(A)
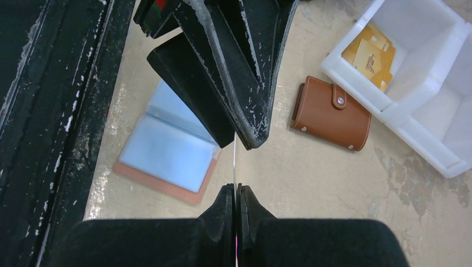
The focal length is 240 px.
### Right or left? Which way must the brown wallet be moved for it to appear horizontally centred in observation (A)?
left

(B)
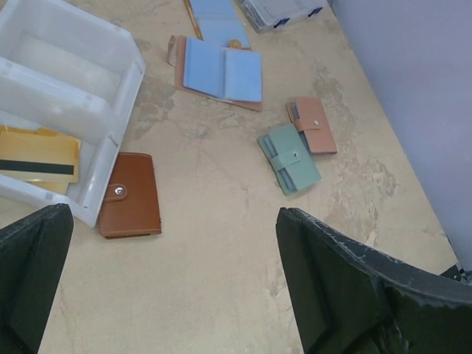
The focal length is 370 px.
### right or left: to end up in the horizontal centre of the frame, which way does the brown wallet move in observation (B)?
right

